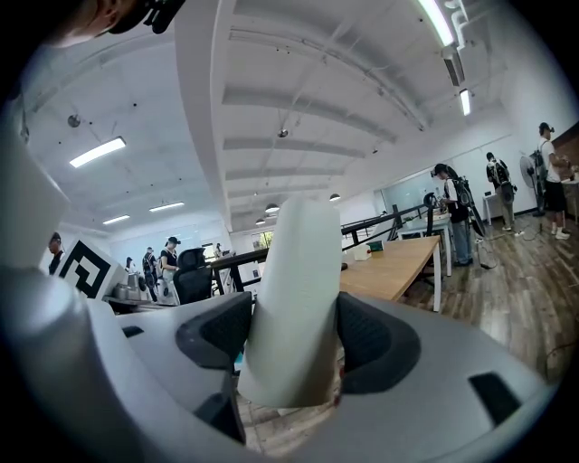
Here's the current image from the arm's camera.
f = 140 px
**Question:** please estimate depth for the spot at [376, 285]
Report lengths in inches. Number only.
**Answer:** 21.7

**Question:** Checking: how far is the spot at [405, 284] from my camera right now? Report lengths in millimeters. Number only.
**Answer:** 473

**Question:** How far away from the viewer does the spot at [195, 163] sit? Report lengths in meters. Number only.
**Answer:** 3.373

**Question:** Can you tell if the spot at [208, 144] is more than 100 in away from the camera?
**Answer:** No

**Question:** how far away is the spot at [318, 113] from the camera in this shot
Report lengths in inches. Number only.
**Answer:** 98.5

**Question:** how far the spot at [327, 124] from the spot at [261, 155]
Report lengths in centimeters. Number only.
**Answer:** 214.5

